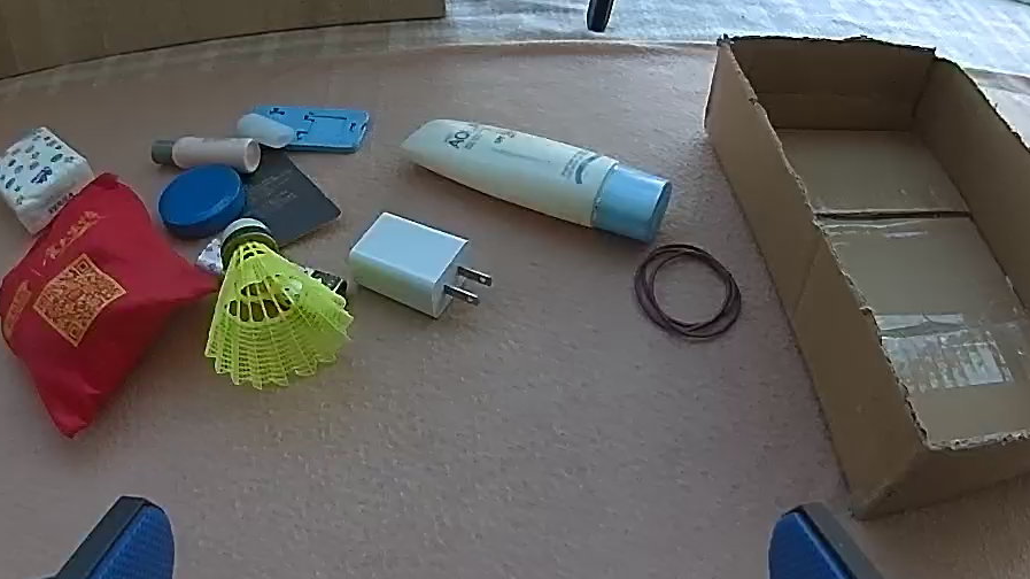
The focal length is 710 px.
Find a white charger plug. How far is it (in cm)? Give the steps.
Pixel: (409, 263)
Edge pixels: (404, 305), (437, 230)
Size in the image = sqrt((437 - 404)^2 + (305 - 230)^2) = 82 px
True size ≈ 3.8 cm
Distance from the camera = focal length * true size / size in the image = 710 * 3.8 / 82 = 32.9 cm
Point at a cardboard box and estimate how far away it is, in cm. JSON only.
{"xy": [970, 340], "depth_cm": 29.4}
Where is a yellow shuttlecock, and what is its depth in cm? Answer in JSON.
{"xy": [276, 325], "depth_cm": 29.2}
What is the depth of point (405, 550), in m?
0.258
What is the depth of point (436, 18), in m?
0.508
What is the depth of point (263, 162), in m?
0.403
